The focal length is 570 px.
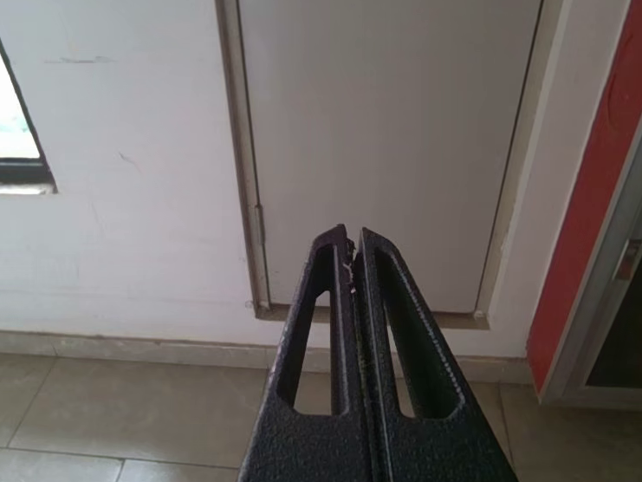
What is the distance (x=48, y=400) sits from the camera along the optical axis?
4.718 feet

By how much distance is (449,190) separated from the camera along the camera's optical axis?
3.814 feet

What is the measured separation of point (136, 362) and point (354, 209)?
769mm

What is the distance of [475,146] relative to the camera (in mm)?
1102

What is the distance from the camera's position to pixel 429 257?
1.275 m

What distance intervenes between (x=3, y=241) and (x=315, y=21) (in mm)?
895

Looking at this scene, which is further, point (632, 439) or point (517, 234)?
point (632, 439)

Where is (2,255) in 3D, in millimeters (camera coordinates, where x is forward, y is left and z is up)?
(1344, 771, -35)

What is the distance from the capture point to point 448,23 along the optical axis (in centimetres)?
96.7

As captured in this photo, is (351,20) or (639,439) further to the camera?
(639,439)

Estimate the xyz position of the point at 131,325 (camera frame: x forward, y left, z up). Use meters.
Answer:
(1.457, 0.495, -0.221)

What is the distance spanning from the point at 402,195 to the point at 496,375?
22.55 inches

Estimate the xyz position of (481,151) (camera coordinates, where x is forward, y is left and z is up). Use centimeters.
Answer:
(110.6, -30.7, 17.1)

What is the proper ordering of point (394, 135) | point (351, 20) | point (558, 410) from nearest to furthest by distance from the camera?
point (351, 20) < point (394, 135) < point (558, 410)

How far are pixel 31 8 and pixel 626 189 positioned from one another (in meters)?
1.022

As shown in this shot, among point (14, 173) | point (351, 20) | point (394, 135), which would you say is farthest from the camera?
point (14, 173)

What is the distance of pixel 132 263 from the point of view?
1319 millimetres

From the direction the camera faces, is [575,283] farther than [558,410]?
No

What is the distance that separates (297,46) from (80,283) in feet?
2.636

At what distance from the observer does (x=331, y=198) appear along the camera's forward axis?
1.196 m

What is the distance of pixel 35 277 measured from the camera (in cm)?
138.4

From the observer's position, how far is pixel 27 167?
4.073 feet

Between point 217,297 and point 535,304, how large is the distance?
0.738 m
